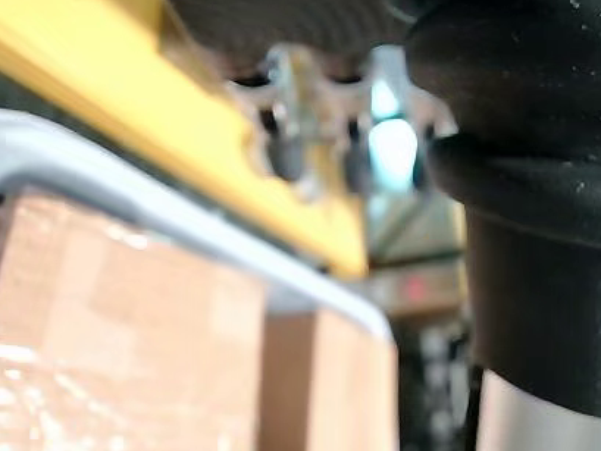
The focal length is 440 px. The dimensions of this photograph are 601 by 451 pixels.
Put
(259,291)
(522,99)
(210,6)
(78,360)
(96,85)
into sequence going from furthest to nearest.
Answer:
(96,85) → (259,291) → (78,360) → (210,6) → (522,99)

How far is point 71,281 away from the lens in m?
0.155

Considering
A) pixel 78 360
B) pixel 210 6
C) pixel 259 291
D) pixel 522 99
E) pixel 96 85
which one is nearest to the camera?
pixel 522 99

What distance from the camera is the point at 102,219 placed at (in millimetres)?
170

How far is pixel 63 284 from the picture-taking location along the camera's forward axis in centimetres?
15.3

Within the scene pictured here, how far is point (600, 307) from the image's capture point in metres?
0.063

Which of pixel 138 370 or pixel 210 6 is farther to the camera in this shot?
pixel 138 370

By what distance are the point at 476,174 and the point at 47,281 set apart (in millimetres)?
135

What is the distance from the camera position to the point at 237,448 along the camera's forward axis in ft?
0.678

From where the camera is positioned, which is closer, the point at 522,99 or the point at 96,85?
the point at 522,99

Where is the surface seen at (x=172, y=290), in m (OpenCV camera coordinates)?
(-0.052, 0.027, 0.191)

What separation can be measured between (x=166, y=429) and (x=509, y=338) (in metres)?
0.146

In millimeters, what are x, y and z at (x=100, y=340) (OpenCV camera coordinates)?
(-67, 40, 159)

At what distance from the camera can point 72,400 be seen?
0.147 metres

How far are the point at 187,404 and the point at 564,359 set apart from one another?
15.7cm

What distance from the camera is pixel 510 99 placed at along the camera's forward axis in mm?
61

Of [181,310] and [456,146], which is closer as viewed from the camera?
[456,146]

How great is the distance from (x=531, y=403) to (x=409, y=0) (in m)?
0.081

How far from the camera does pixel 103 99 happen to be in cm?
53.8

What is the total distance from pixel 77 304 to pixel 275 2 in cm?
11.8

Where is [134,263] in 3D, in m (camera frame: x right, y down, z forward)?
(-0.061, 0.015, 0.177)

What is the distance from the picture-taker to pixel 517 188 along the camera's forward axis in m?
0.062

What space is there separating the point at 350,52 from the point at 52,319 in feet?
0.393
